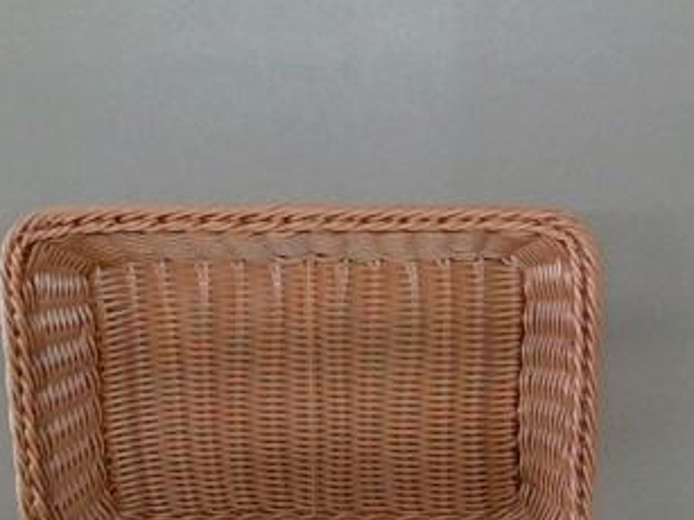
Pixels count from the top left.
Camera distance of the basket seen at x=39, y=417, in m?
The depth is 0.524 meters.
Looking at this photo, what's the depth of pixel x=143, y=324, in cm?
56.2 centimeters, roughly.
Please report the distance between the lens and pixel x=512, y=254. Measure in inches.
21.3 inches from the camera.
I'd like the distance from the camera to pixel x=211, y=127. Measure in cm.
The depth is 54.9 centimeters.
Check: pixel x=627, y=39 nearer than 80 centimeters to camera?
yep
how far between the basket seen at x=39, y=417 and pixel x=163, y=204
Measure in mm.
I get 149 millimeters.
